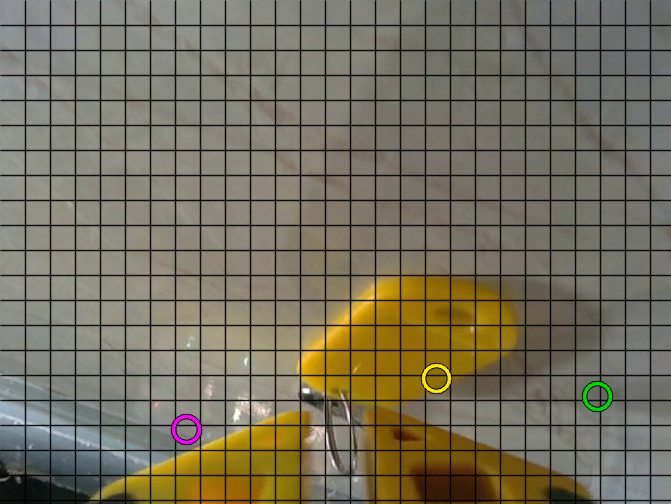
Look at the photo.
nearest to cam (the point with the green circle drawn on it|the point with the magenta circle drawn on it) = The point with the green circle drawn on it.
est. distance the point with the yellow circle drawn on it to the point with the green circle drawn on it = 1.0 inches.
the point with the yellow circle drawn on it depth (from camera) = 3.3 inches.
